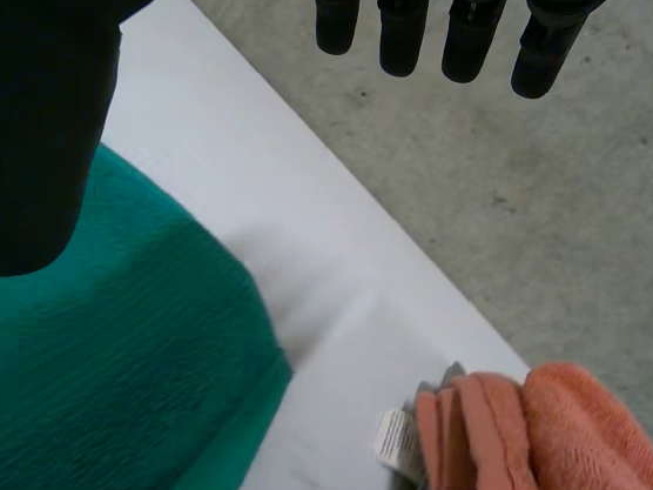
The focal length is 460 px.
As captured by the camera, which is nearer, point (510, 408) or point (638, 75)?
point (510, 408)

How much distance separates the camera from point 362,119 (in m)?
0.564

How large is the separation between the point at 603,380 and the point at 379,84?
0.433 metres

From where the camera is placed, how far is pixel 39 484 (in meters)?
0.152

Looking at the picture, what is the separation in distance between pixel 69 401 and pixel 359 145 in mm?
462

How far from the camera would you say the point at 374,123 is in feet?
1.839

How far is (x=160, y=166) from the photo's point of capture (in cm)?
31.8

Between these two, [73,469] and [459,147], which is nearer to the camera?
[73,469]

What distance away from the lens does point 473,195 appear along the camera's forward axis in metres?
0.542

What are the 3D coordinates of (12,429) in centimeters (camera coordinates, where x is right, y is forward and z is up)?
(-10.8, 15.6, -6.4)

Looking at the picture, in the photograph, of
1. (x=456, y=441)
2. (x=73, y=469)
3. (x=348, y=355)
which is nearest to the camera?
(x=73, y=469)

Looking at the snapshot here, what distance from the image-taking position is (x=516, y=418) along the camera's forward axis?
25.2 cm

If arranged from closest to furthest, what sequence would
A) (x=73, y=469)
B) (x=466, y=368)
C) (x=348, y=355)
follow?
(x=73, y=469) < (x=348, y=355) < (x=466, y=368)

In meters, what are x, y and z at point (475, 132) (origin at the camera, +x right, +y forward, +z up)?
(0.167, 0.522, 0.127)

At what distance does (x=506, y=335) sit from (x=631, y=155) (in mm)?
241

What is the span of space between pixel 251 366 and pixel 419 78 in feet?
1.335

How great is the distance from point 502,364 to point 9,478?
0.466 metres

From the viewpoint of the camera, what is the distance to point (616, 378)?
0.538 meters

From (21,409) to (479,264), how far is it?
0.496m

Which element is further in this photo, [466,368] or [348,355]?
[466,368]

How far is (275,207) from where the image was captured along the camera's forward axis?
0.389 meters

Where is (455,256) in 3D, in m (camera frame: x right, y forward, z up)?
(0.157, 0.569, -0.014)

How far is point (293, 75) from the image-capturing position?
22.83 inches
